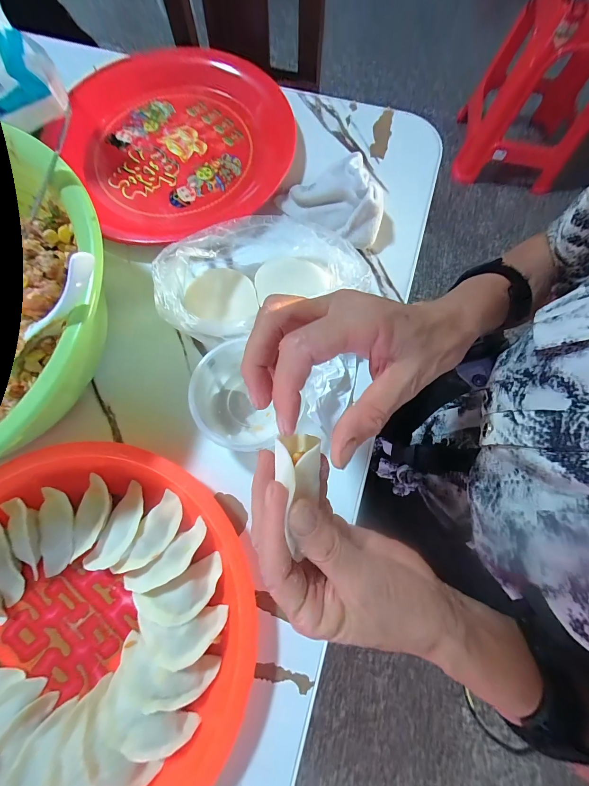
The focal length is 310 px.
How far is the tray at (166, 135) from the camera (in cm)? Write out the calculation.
Opposite edges: (62, 149), (296, 149)
Actual size ≈ 30.4 cm
Size in the image = 296 - 62 = 234 px
Depth = focal length * actual size / size in the image = 310 * 30.4 / 234 = 40.3 cm
